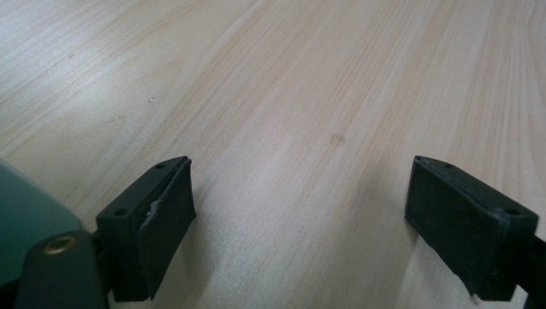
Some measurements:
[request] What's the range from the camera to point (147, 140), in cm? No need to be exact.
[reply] Around 12 cm
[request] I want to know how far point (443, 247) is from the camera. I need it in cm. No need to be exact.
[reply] Around 8 cm
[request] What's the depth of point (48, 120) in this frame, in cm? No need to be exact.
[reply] Around 12 cm
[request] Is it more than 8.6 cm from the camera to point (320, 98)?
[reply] Yep
